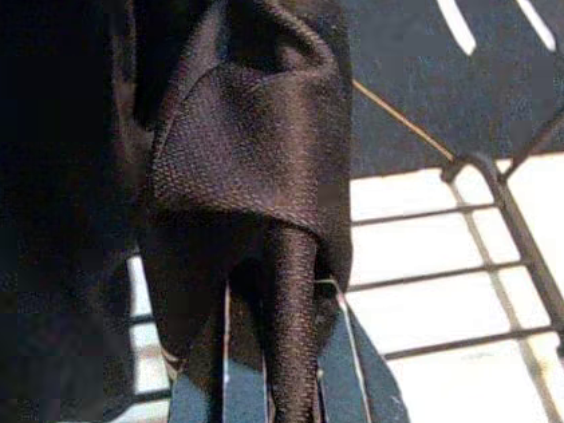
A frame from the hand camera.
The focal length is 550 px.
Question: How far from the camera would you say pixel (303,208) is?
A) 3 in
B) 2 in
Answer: A

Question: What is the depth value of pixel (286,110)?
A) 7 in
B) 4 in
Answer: B

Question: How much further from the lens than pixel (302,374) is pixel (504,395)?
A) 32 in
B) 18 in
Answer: A

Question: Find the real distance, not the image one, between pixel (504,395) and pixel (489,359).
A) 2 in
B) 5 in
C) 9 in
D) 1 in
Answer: A

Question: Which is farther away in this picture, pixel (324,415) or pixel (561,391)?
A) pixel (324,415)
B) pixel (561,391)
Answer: B

